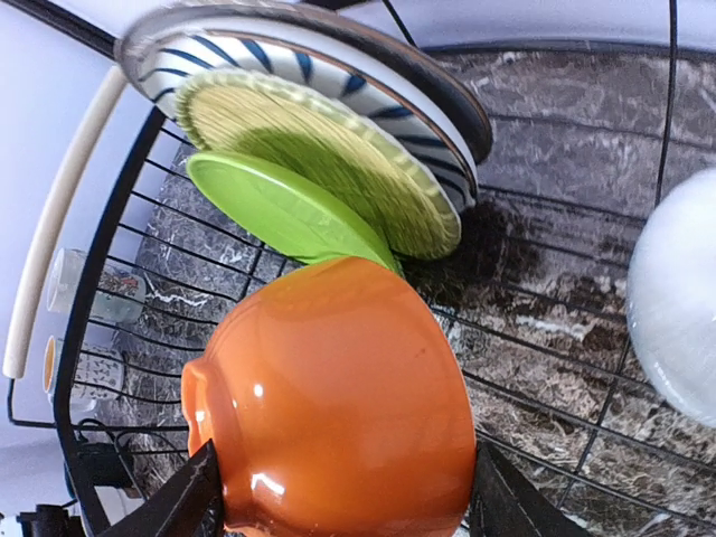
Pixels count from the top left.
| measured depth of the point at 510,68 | 251 mm |
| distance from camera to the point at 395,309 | 99 mm |
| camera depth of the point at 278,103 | 151 mm |
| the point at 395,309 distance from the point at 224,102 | 138 mm |
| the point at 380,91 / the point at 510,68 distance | 201 mm |
